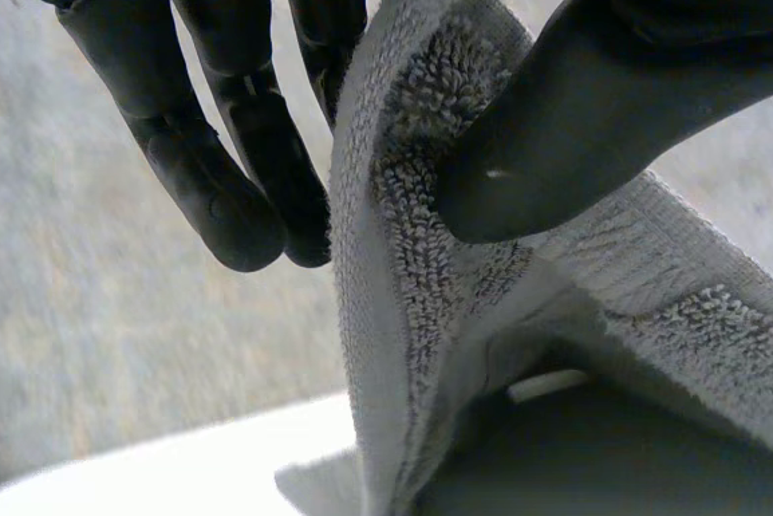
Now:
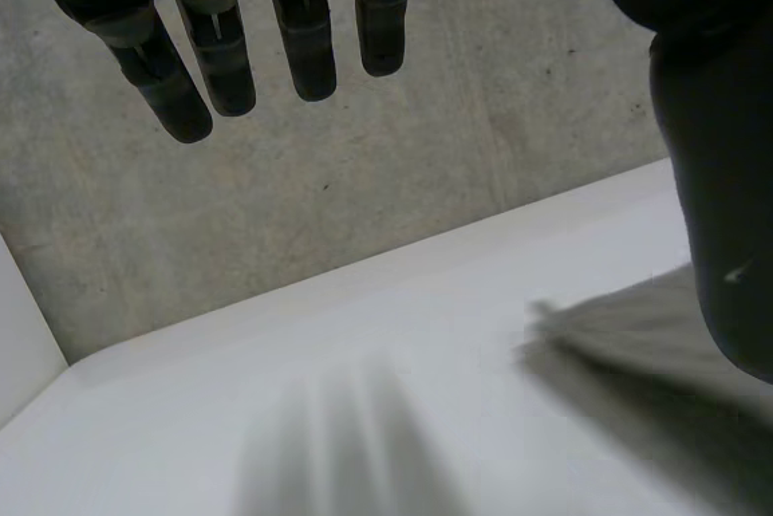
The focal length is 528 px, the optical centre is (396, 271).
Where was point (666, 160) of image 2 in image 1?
hidden
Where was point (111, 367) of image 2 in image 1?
out of view
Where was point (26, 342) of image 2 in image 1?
out of view
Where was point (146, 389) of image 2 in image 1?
out of view
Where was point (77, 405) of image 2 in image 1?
out of view
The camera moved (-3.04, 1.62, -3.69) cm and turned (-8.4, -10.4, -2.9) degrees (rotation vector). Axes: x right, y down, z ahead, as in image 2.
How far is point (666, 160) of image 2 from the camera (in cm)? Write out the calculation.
In image 1: hidden, so can't triangulate
Estimated depth ≈ 69.5 cm
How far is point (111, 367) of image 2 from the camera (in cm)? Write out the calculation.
In image 1: out of view, so can't triangulate
Estimated depth ≈ 54.6 cm
